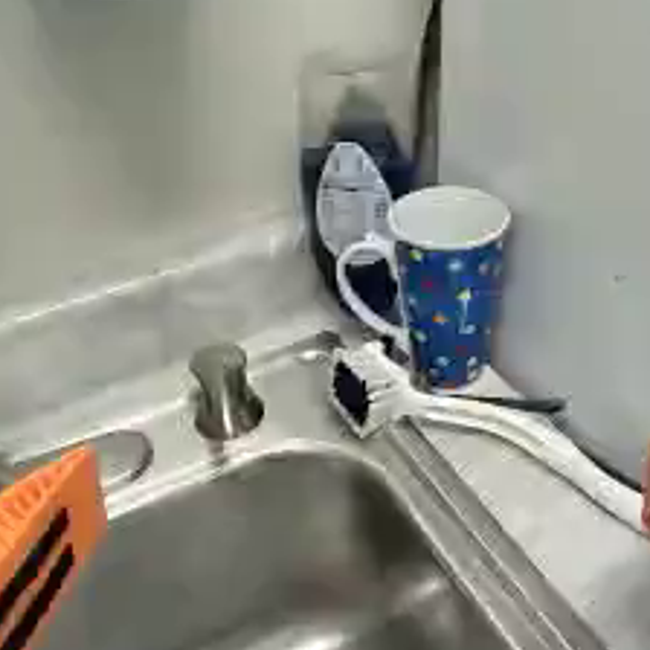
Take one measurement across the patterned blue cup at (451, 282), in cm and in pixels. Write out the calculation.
Real size ≈ 11.5 cm
Opposite edges: (390, 218), (492, 325)
Size in pixels = √((492 - 390)² + (325 - 218)²) = 148 px
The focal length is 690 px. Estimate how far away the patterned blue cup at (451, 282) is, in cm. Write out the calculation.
Depth = focal length × real size / size in pixels = 690 × 11.5 / 148 = 53.6 cm
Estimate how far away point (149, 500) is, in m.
0.492
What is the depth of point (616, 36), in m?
0.377
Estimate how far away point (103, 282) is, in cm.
54.5
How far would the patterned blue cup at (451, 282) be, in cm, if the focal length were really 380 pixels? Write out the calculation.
Depth = focal length × real size / size in pixels = 380 × 11.5 / 148 = 29.5 cm
